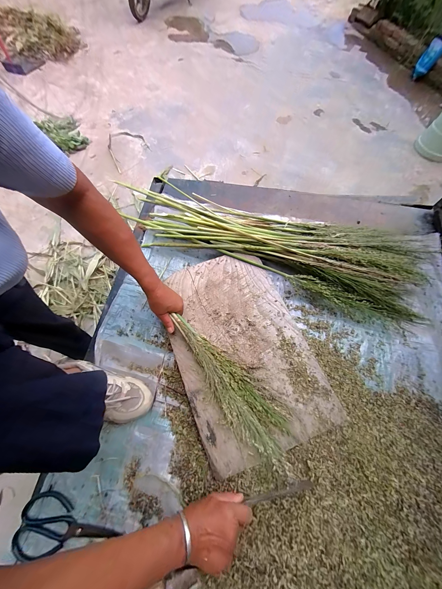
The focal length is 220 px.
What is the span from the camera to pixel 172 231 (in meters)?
0.654

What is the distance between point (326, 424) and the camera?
444 mm

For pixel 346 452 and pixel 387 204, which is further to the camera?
pixel 387 204

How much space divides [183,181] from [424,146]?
2.362 m

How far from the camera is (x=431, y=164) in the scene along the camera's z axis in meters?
1.909

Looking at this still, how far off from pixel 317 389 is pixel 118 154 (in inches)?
75.43

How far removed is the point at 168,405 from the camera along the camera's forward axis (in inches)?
20.01

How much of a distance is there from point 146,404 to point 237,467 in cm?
23.2

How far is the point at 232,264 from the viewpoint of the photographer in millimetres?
618

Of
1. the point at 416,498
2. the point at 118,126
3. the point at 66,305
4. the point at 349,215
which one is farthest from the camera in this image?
the point at 118,126

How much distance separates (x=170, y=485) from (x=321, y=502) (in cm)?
30.2

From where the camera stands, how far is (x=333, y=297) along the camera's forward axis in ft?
1.880

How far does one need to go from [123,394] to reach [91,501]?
0.721ft

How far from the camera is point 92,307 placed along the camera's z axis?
113.3cm

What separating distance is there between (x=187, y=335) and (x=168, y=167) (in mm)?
1572

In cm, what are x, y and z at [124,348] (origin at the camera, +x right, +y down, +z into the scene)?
(-24.2, 13.8, 55.4)

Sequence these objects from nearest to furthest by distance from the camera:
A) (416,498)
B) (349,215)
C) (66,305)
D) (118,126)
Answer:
1. (416,498)
2. (349,215)
3. (66,305)
4. (118,126)

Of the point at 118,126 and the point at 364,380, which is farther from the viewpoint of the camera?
the point at 118,126

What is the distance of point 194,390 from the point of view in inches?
18.99

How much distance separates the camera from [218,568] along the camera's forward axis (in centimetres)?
28.9

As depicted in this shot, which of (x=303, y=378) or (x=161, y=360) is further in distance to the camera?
(x=161, y=360)

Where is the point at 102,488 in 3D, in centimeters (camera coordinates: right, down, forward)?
(-24.8, 40.9, 44.7)

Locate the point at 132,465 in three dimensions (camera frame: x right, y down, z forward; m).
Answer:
(-0.191, 0.372, 0.460)
